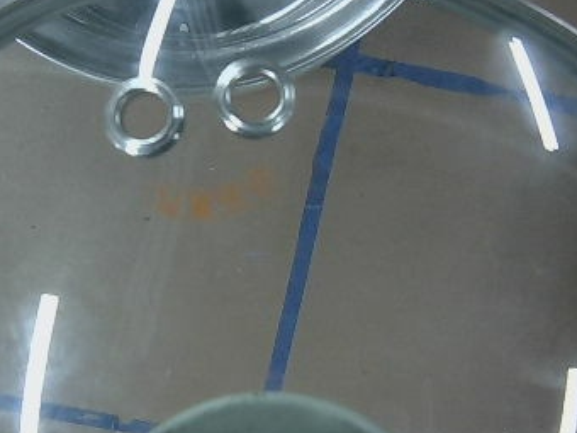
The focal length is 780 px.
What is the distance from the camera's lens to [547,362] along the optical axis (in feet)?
1.595

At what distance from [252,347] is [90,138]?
156mm

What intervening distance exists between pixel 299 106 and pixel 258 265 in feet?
0.312

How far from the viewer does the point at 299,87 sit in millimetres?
442

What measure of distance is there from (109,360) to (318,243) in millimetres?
140

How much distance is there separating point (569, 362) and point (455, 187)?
0.424ft

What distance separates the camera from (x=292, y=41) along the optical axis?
0.328 m

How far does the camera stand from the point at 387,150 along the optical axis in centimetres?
45.4

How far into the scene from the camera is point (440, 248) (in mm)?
467

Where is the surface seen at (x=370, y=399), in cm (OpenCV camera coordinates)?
(4.9, 11.1, 48.2)

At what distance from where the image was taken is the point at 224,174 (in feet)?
1.459

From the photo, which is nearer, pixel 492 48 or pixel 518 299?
pixel 492 48

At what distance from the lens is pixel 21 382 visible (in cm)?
44.0

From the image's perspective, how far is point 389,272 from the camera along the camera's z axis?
46.7 centimetres

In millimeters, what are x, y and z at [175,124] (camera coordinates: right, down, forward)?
(-41, -33, 280)

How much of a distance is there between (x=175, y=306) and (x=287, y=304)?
0.066m

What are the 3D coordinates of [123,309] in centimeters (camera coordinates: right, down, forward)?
(-9.5, 5.4, 44.5)

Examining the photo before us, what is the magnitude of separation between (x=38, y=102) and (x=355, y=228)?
19.3 cm

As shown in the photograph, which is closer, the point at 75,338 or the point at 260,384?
the point at 75,338

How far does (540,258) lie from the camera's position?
1.554 ft
